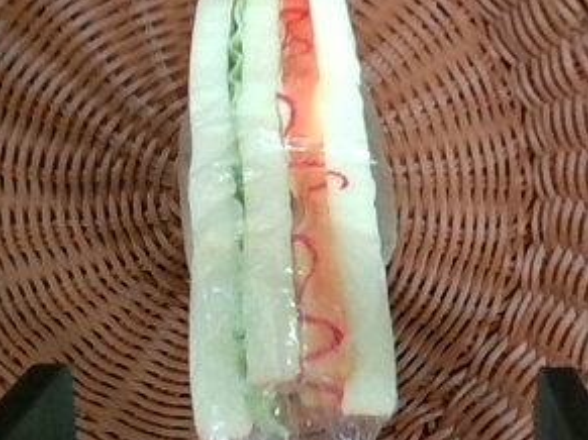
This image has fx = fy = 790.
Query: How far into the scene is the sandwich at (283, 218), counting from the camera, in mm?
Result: 197 millimeters
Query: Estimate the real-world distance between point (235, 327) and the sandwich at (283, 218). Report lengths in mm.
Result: 29 millimeters
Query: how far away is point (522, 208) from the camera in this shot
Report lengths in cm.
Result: 28.7 centimeters
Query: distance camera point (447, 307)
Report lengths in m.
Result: 0.294 meters
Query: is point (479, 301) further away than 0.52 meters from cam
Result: No
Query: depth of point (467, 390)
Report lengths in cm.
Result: 29.5 centimeters
